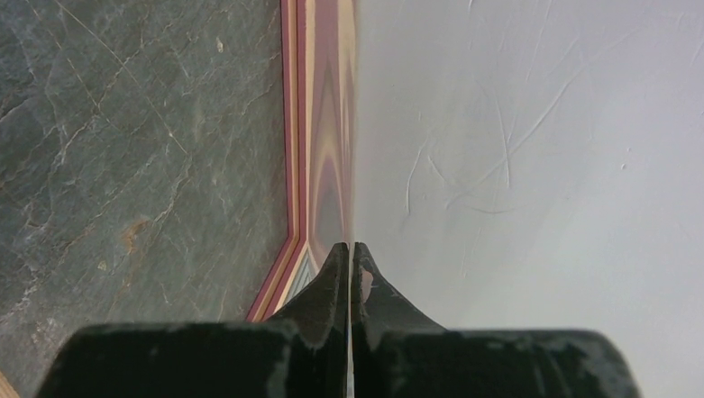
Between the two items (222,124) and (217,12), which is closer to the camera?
(217,12)

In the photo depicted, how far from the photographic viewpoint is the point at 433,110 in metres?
0.436

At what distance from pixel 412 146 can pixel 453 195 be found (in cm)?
8.7

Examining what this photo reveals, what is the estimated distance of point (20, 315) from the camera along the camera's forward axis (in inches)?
5.28

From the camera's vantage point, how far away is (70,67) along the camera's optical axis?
0.139m

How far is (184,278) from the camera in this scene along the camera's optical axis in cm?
24.0

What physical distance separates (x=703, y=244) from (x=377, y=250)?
405mm

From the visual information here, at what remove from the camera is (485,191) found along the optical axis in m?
0.481

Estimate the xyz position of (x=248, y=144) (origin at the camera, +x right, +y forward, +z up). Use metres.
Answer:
(-0.081, 0.305, 0.043)

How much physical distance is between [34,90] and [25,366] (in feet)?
0.320

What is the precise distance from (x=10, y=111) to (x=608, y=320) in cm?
68.2

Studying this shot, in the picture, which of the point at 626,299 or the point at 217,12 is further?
the point at 626,299

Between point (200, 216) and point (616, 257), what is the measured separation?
1.673 feet

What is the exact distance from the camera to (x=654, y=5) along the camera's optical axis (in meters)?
0.344

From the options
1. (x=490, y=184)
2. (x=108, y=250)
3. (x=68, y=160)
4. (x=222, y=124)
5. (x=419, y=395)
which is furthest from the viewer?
(x=490, y=184)

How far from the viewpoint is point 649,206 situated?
45.1cm

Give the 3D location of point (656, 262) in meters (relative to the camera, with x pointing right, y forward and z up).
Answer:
(0.391, 0.490, -0.082)

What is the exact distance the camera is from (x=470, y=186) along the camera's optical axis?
48.1 centimetres

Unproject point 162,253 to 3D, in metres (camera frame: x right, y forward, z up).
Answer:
(-0.104, 0.213, -0.030)

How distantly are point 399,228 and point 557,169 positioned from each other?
8.23 inches

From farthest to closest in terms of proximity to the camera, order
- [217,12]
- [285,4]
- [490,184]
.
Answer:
[490,184], [285,4], [217,12]

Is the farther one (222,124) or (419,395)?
(222,124)

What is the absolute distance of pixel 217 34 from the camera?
0.767 feet
